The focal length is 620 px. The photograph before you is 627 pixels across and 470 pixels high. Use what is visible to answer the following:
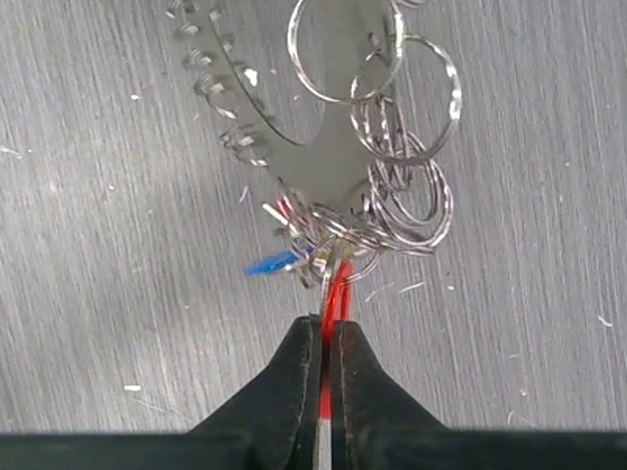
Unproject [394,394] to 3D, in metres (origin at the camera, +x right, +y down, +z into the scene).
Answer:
(0.013, 0.025, 0.094)

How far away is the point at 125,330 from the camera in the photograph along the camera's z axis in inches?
13.34

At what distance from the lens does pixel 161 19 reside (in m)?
0.332

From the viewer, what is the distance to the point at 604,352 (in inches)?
15.58

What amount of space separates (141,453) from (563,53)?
0.399 m

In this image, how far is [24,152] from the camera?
1.061 ft

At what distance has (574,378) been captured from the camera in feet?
1.289

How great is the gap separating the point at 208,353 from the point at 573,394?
23.8 cm

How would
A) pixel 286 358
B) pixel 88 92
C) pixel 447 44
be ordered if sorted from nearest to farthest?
pixel 286 358 → pixel 88 92 → pixel 447 44

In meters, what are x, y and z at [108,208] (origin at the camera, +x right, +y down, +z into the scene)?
(-0.109, -0.014, 0.333)

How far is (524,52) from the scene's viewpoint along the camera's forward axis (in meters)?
0.371

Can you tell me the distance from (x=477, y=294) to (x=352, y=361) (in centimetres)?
28.4

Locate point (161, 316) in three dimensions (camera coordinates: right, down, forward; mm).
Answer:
(-84, 45, 342)

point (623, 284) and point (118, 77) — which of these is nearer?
point (118, 77)

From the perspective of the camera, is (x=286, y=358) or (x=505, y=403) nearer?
(x=286, y=358)

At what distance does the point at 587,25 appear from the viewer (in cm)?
37.8

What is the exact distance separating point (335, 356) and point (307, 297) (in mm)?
242

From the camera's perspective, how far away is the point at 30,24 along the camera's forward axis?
0.320m

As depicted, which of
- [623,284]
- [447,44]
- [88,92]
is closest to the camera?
[88,92]

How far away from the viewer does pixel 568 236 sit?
0.385 metres

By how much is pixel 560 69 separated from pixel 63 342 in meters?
0.332

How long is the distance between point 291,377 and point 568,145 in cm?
33.3
